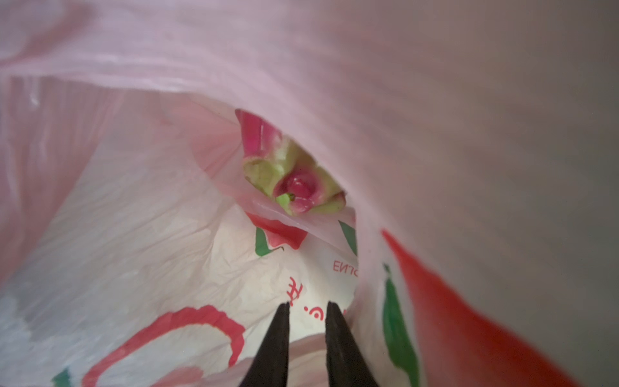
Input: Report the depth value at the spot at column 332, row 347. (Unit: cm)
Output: I'd say 7.4 cm.
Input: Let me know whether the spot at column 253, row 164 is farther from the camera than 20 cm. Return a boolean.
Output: False
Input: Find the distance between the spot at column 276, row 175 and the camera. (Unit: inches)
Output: I'd say 4.9 in.
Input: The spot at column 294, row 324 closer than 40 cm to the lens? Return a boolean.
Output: True
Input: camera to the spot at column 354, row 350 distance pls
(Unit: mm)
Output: 68 mm from the camera.
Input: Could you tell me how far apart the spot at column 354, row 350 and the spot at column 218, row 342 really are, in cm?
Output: Around 15.1 cm.
